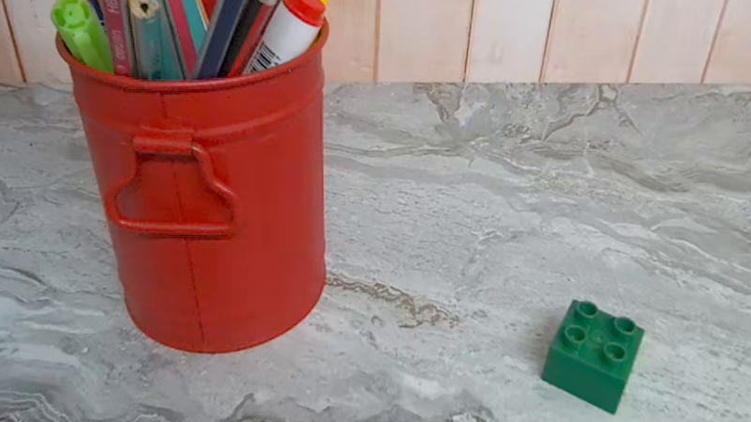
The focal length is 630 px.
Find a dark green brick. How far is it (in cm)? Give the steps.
Location: (594, 345)
Opposite edges: (576, 396), (610, 315)
Size in the image = sqrt((610 - 576)^2 + (396 - 315)^2) = 88 px
Actual size ≈ 3.4 cm
Distance from the camera = focal length * actual size / size in the image = 630 * 3.4 / 88 = 24.3 cm
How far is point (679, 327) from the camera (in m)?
0.294
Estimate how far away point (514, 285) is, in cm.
30.6
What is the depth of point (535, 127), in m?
0.429
